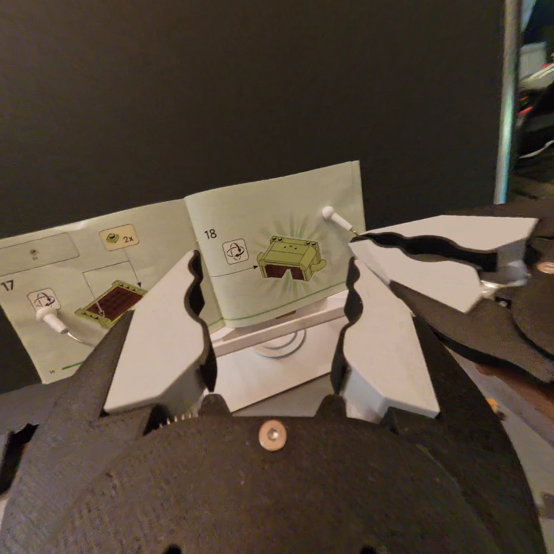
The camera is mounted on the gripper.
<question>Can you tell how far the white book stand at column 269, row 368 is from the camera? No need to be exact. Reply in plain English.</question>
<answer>It's roughly 31 centimeters from the lens.</answer>
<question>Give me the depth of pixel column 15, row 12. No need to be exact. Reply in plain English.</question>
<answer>Roughly 13 centimeters.</answer>
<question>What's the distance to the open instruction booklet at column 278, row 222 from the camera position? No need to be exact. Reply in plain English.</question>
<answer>18 centimeters.</answer>
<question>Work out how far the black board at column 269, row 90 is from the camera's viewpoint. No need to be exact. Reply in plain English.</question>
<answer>Looks like 16 centimeters.</answer>
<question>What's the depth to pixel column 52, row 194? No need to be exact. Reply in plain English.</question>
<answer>The depth is 15 centimeters.</answer>
